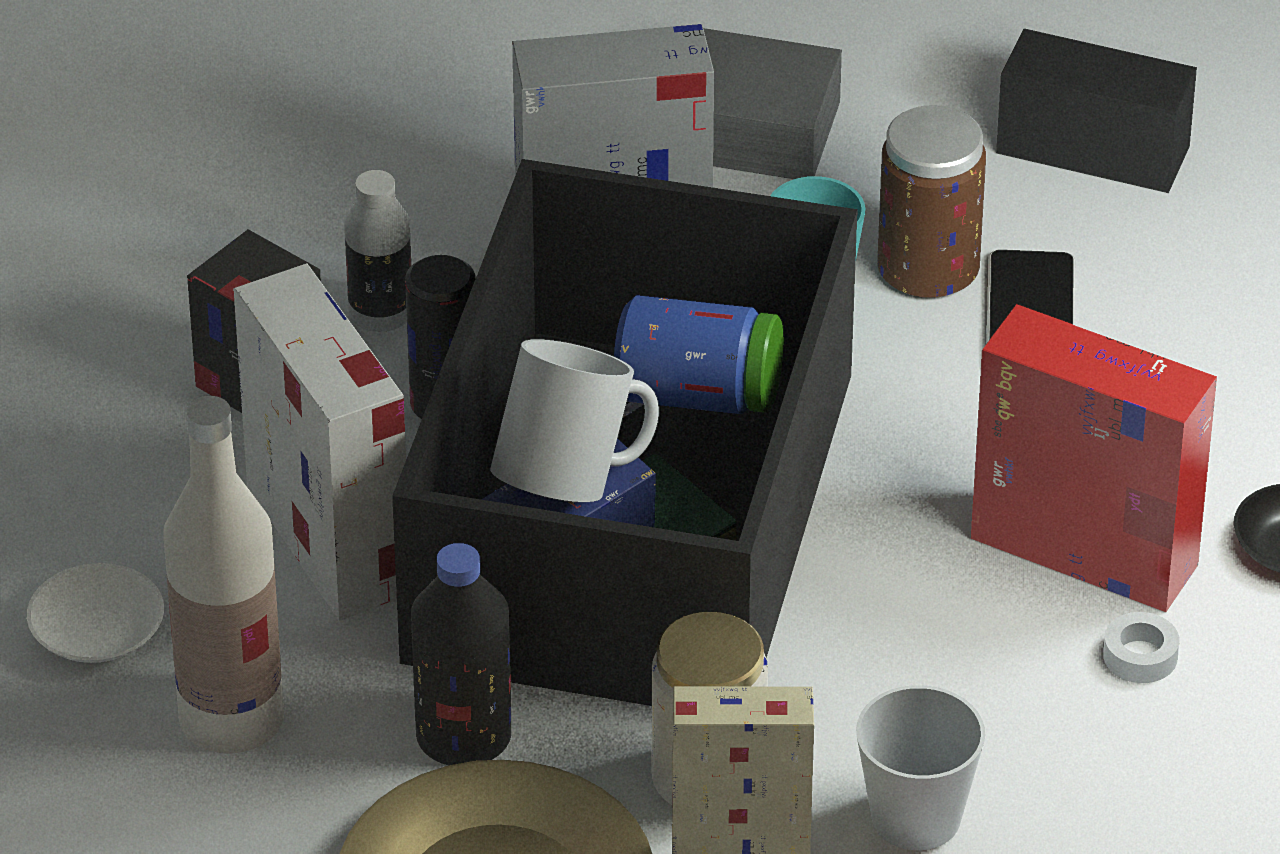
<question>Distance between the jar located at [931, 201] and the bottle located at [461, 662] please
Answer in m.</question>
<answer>0.61 meters</answer>
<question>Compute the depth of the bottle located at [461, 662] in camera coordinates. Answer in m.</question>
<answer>3.77 meters</answer>
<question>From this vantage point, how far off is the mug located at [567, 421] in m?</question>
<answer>3.83 meters</answer>
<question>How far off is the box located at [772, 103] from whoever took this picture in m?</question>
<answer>4.30 meters</answer>
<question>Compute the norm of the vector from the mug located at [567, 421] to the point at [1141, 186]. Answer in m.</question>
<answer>0.69 meters</answer>
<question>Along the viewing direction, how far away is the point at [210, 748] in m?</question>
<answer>3.86 meters</answer>
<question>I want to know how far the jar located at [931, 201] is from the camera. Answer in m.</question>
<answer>4.14 meters</answer>
